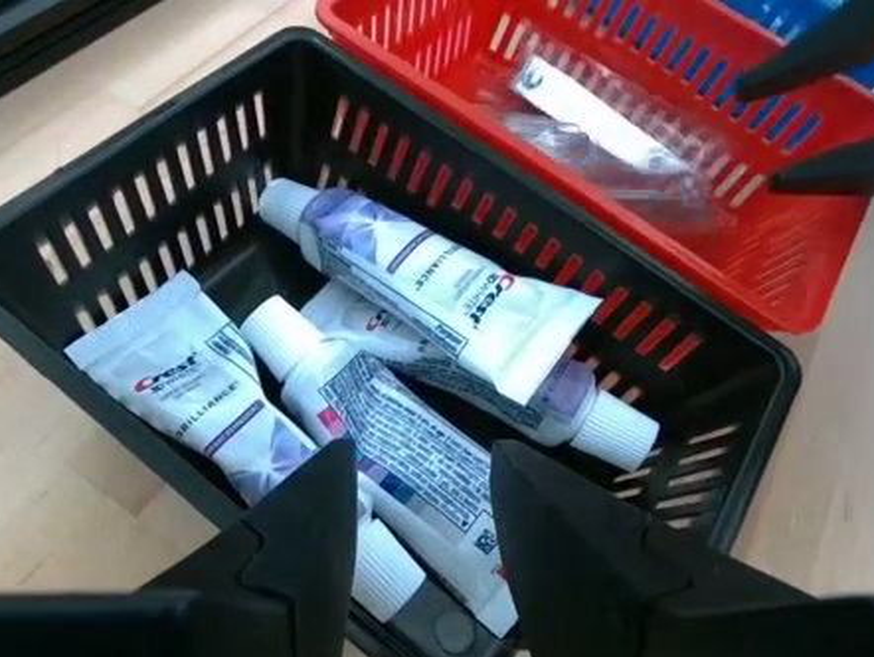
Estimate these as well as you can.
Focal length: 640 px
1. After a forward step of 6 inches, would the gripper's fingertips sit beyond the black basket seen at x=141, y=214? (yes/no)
Yes
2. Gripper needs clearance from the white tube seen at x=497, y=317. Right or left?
left
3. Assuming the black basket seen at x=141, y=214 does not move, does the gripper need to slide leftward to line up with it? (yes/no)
Yes
